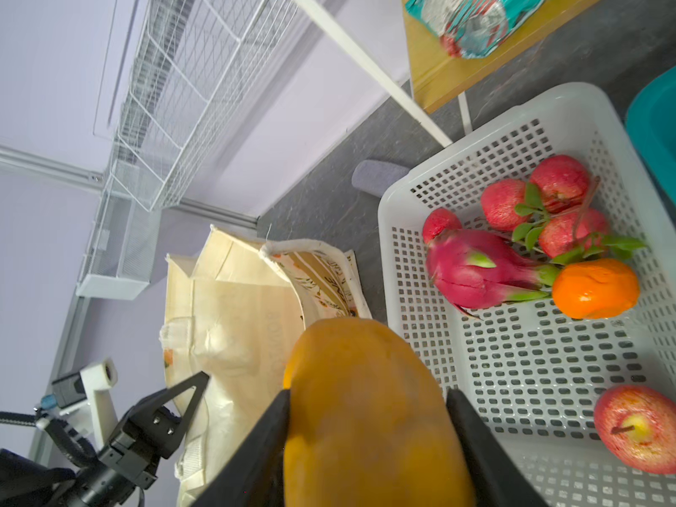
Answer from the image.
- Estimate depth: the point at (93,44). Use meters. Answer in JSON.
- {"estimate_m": 0.510}
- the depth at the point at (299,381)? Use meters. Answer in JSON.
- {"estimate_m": 0.090}
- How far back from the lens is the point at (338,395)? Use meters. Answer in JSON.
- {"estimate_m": 0.078}
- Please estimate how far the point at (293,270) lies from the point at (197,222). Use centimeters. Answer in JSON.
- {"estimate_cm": 74.8}
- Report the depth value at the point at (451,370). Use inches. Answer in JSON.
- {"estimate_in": 14.4}
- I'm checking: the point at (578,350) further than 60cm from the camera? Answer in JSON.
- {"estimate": false}
